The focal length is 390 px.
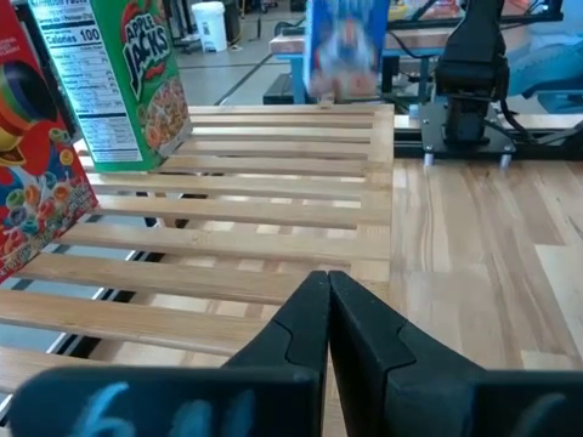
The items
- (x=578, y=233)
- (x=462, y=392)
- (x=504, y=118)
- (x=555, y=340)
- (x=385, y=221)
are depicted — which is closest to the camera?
(x=462, y=392)

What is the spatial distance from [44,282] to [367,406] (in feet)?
0.591

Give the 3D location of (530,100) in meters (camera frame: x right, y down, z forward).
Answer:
(1.263, -0.626, 2.054)

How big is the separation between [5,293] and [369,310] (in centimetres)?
17.4

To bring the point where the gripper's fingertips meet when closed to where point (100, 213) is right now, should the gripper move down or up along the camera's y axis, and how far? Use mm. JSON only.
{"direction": "up", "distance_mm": 23}

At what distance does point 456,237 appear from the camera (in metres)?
0.443

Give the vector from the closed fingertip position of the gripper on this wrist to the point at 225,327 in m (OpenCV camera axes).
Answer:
(-0.036, 0.020, 0.037)

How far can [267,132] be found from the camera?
0.976ft

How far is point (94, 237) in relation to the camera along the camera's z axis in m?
0.206

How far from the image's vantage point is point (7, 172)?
0.178m

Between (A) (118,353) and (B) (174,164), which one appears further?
(A) (118,353)

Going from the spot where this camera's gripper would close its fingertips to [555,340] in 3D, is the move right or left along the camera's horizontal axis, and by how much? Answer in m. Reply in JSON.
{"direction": "right", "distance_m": 0.208}

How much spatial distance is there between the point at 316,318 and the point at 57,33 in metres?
0.227

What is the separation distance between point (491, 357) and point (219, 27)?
551.8 centimetres

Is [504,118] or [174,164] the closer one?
[174,164]

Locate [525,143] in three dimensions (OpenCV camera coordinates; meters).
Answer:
(0.339, -0.108, 0.563)

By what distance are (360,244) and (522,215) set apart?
14.69 inches

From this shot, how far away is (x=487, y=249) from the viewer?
42.2 centimetres

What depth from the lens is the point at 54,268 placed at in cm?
18.8

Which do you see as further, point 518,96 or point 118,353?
point 518,96

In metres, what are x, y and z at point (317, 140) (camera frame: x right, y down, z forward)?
(0.019, -0.057, 0.288)

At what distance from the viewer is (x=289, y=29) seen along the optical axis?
63.89 inches

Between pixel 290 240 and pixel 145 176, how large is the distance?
0.122 m

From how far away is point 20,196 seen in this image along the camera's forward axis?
18.5 centimetres

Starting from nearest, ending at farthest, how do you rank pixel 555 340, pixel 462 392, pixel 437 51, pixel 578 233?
1. pixel 462 392
2. pixel 555 340
3. pixel 578 233
4. pixel 437 51

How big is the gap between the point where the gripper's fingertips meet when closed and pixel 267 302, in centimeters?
5.6

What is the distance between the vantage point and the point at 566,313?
34.2 cm
